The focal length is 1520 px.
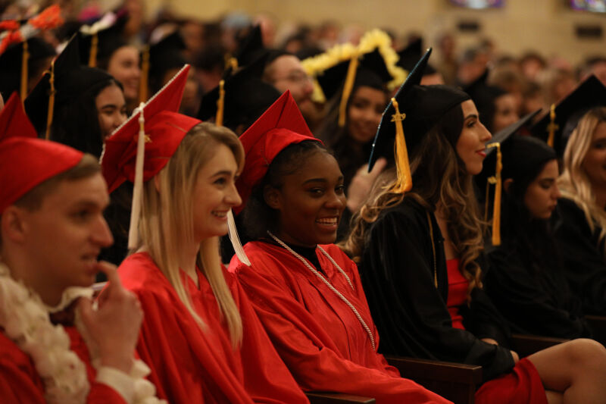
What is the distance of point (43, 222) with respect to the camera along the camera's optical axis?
12.5 ft

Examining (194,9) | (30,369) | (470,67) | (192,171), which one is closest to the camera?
(30,369)

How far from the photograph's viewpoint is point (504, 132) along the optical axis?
8548 mm

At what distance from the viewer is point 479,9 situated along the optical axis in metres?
27.4

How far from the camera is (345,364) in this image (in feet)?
17.9

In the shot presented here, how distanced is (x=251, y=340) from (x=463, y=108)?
237cm

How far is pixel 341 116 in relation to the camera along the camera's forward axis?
10.5 meters

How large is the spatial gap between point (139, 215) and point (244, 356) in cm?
68

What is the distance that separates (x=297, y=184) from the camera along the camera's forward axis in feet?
19.2

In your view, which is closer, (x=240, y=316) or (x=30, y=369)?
(x=30, y=369)

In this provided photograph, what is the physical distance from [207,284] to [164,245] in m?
0.31

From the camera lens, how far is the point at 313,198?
585 cm

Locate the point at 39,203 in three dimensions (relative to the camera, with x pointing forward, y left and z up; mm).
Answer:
(3824, 662, -4)

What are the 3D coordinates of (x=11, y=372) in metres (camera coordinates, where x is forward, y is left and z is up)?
(3.71, 0.71, -0.42)

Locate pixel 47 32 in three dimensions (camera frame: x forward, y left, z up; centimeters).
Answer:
(1097, 185, 122)

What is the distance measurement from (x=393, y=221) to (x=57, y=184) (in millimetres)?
3083

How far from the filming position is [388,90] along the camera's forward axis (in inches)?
441

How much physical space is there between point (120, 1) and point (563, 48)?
409 inches

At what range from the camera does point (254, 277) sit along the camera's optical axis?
18.4 feet

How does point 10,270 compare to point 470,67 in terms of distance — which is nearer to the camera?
point 10,270

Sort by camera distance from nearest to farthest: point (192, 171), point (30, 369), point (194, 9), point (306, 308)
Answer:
point (30, 369) → point (192, 171) → point (306, 308) → point (194, 9)

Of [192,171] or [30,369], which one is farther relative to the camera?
[192,171]

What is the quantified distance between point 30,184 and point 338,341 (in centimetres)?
221
